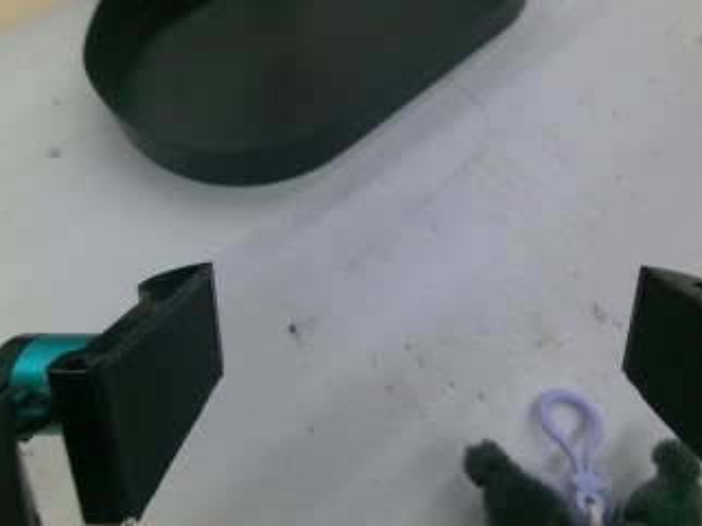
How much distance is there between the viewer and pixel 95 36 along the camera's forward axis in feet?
0.797

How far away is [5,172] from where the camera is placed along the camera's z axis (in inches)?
9.52

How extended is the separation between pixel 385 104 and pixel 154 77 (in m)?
0.130

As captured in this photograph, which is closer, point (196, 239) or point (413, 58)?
point (196, 239)

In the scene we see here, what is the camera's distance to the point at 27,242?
22.7cm

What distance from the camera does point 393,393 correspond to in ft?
0.674

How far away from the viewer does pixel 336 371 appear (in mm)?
208

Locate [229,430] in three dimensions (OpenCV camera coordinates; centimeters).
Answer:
(-4.9, 6.9, 19.6)

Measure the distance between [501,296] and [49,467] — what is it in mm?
203

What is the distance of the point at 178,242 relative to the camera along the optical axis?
23.0cm

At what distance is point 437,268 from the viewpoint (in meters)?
0.230

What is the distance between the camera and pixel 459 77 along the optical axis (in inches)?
11.17

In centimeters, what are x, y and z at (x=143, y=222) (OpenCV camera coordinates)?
(-10.0, -2.0, 23.4)

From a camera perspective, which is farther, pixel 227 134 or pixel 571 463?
pixel 227 134

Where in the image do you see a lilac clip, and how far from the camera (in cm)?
(571,430), 20.2 cm

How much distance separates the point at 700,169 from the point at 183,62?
1.001ft

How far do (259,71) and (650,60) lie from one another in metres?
0.251
